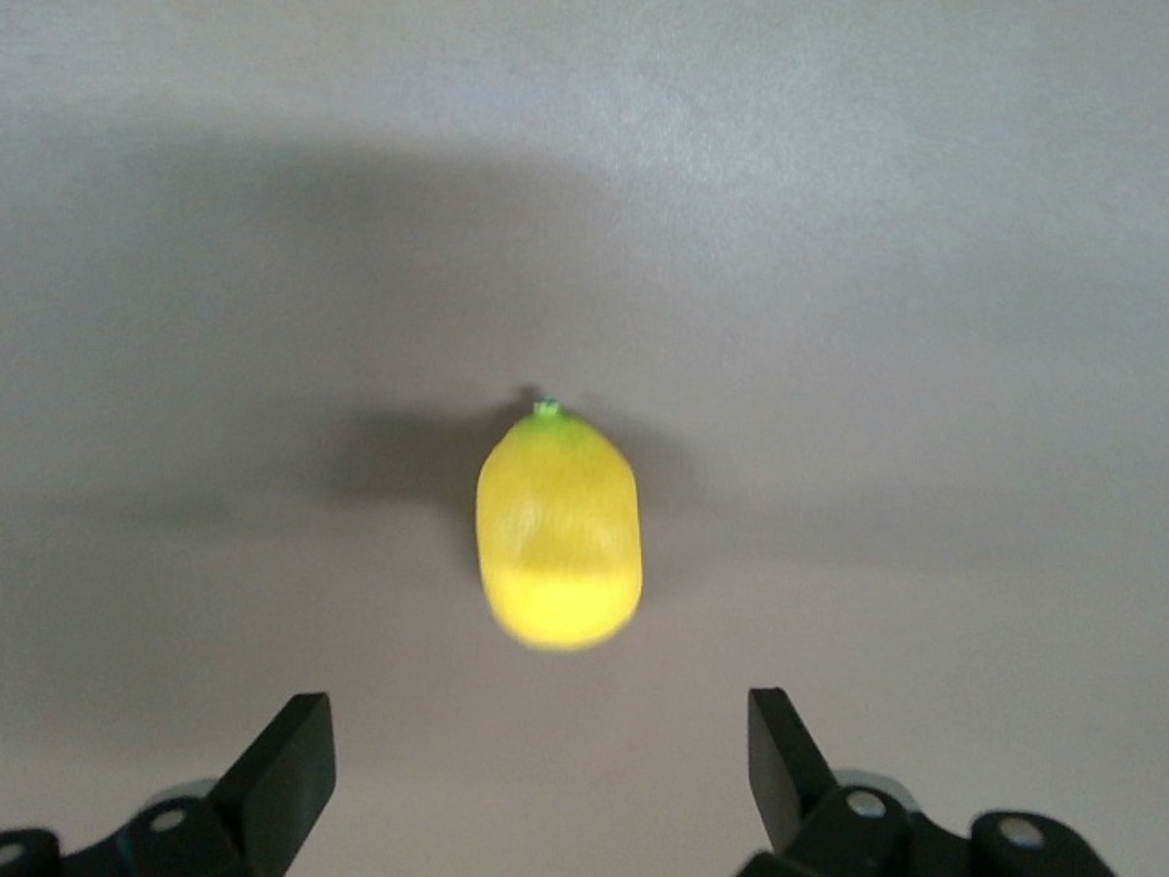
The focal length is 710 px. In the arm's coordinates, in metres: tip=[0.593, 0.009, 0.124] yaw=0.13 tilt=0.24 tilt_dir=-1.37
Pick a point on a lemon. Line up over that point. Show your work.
Lemon: at (558, 530)
Where the gripper would land: (548, 557)
Gap right in the image ~ 0.003 m
Gap up in the image ~ 0.009 m
Image right, in the arm's axes = (cos(yaw), sin(yaw)) = (cos(0.13), sin(0.13)) = (0.992, 0.130)
Image up, in the arm's axes = (-sin(yaw), cos(yaw)) = (-0.130, 0.992)
Move = gap right * image right + gap up * image up = 0.003 * (0.992, 0.130) + 0.009 * (-0.130, 0.992) = (0.002, 0.009) m
Goal = tip + move = (0.593, 0.009) + (0.002, 0.009) = (0.595, 0.018) m
Length of the move = sqrt(0.002**2 + 0.009**2) = 0.009 m
Lined up before moving (within 0.02 m)? 0.009 < 0.02, so yes
